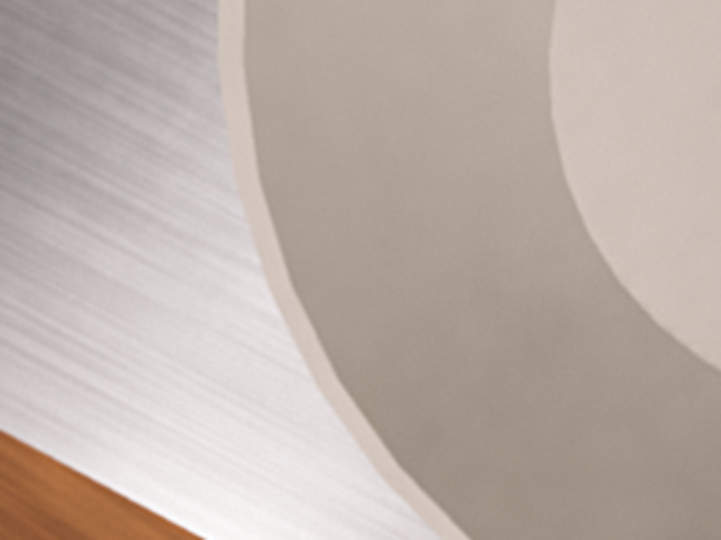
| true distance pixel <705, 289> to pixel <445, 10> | 4.7cm. |
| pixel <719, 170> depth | 14.4cm. |
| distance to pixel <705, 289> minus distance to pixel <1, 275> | -3.8cm. |
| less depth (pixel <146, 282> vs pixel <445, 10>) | Pixel <445, 10>. |
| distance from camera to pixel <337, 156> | 14.4cm. |
